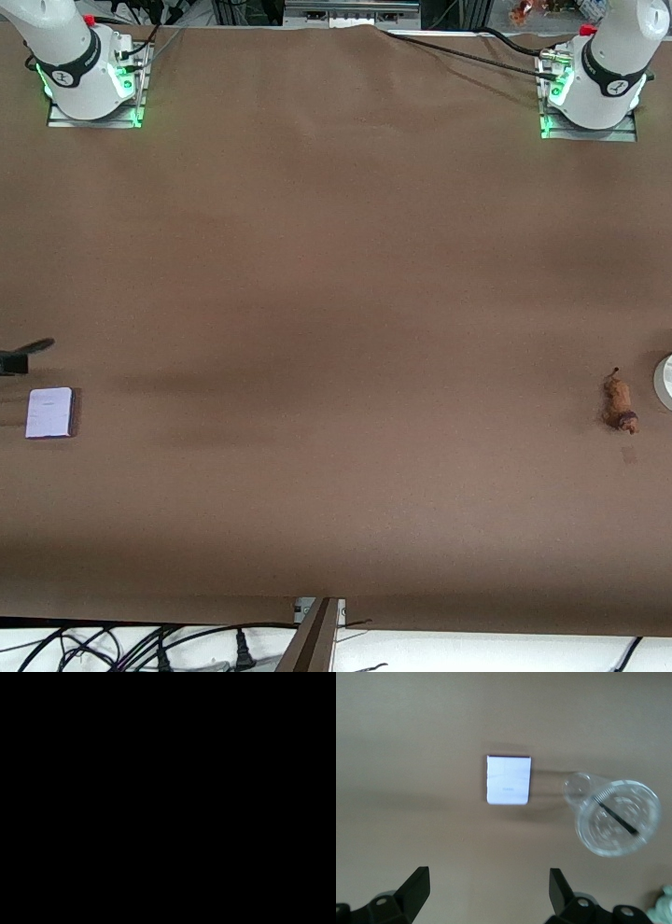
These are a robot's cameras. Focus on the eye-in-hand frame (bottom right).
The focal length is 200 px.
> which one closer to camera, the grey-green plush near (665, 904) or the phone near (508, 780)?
phone
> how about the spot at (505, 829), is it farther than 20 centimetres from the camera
yes
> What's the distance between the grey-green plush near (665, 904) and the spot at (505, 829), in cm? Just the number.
38.3
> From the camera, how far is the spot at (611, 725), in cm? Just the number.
34.5
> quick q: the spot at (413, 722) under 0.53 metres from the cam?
yes
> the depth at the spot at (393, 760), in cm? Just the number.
35.9
